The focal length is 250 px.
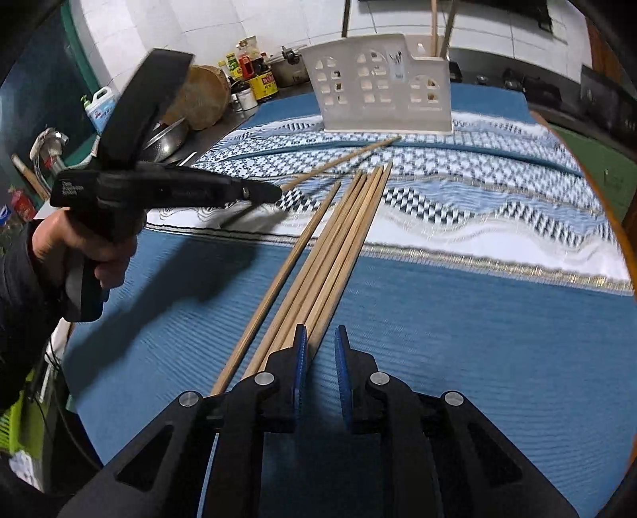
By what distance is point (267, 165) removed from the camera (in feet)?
1.047

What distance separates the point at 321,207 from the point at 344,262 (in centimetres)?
7.2

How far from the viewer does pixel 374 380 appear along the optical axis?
3.04 inches

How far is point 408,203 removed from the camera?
0.199m

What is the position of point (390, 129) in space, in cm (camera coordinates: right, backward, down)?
(10.0, -28.3, -19.3)

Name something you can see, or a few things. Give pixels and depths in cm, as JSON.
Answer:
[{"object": "cloth", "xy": [458, 310], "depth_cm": 13.5}]

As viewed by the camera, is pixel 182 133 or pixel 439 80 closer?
pixel 439 80

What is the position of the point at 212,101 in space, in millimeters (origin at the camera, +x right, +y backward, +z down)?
(-386, -681, -626)

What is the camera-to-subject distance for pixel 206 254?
0.782 ft

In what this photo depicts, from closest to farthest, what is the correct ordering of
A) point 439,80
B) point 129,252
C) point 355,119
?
1. point 129,252
2. point 439,80
3. point 355,119

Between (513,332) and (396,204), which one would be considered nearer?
(513,332)

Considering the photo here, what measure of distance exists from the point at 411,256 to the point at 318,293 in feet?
0.234

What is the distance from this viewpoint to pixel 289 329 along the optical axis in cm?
15.6

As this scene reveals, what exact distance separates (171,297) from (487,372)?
269 millimetres

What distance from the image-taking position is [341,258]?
7.00 inches

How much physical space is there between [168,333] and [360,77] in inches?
14.19

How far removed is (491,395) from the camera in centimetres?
9.8

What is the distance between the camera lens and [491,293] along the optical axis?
0.434ft
